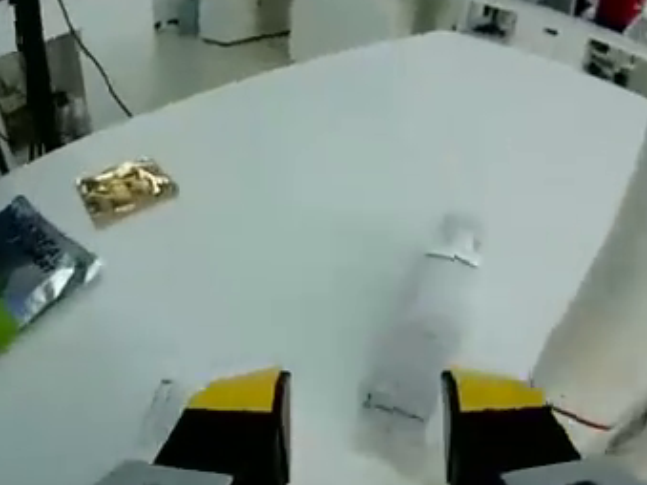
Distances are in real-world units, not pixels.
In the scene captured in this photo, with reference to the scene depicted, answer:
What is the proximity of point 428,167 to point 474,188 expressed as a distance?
0.130 ft

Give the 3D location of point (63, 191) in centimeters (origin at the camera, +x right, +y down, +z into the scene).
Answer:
(-18.9, -3.0, 24.7)

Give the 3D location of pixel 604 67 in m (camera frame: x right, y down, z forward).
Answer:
(2.302, -1.400, 2.509)

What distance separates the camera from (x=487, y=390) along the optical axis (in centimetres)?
9.1

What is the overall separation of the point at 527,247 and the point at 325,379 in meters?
0.152

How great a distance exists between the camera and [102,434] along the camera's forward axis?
129 millimetres

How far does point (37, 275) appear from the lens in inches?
7.21

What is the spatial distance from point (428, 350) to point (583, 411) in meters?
0.077

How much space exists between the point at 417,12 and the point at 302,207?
2.673 m

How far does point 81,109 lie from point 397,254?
6.046 feet

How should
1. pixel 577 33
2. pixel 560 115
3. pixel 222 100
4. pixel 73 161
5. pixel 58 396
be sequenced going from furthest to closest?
pixel 577 33 → pixel 560 115 → pixel 222 100 → pixel 73 161 → pixel 58 396

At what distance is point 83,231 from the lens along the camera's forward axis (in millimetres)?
218

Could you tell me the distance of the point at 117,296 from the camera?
7.23 inches

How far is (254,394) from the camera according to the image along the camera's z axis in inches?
3.57

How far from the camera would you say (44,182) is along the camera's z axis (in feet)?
0.838

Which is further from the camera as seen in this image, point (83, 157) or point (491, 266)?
point (83, 157)

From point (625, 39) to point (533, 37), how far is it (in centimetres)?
95.8

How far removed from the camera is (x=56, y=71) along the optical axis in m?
1.456

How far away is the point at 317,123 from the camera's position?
0.346m

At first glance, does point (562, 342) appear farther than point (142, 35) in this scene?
No

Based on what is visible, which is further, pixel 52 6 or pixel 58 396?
pixel 52 6

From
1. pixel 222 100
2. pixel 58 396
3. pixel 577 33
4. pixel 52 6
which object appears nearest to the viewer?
pixel 58 396

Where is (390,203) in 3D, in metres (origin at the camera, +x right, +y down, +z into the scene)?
(0.043, -0.025, 0.258)
